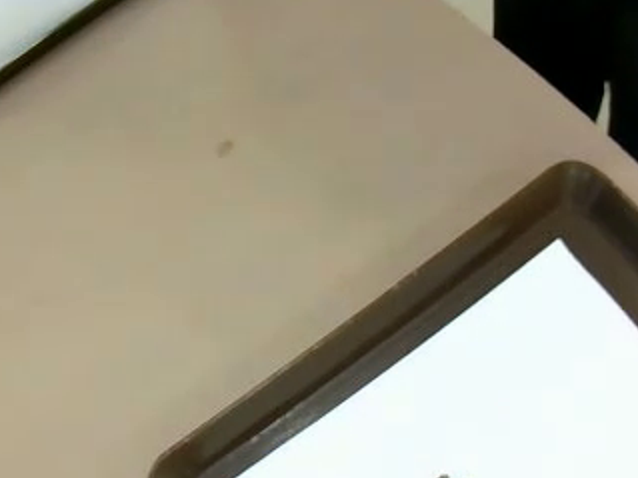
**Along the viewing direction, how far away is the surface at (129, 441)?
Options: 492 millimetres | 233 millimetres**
492 millimetres

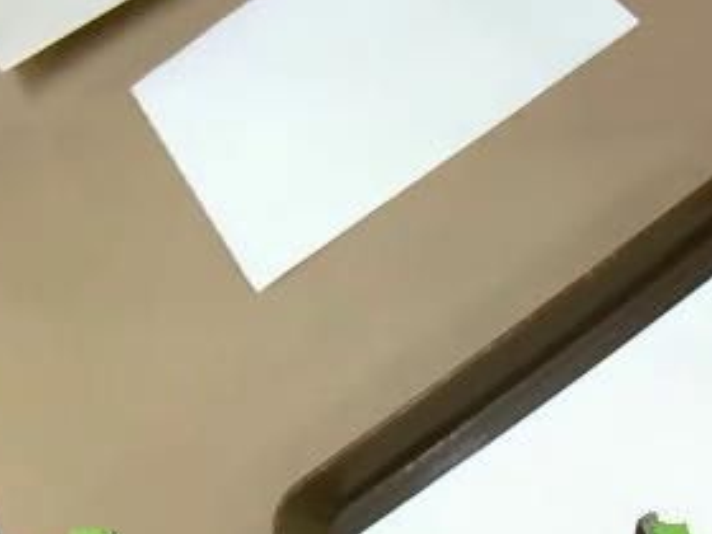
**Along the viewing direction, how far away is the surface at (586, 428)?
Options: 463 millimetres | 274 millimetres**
463 millimetres

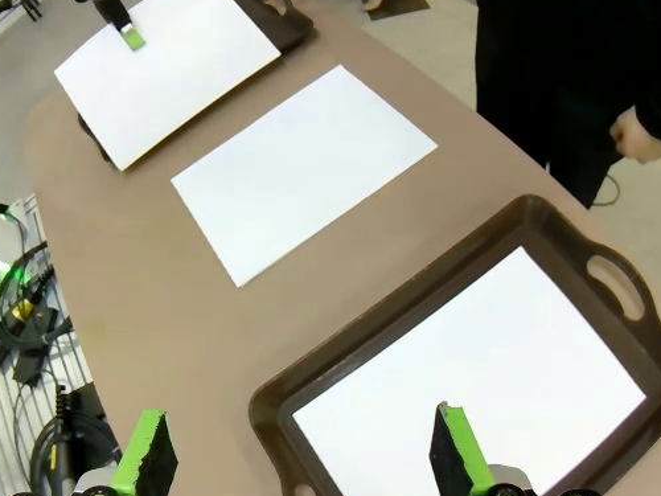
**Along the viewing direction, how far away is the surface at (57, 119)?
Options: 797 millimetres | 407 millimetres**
797 millimetres

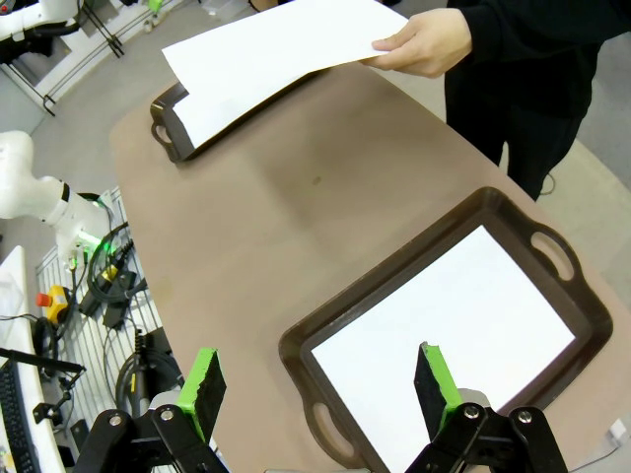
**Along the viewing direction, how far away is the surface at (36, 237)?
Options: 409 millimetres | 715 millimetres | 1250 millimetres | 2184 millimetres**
2184 millimetres

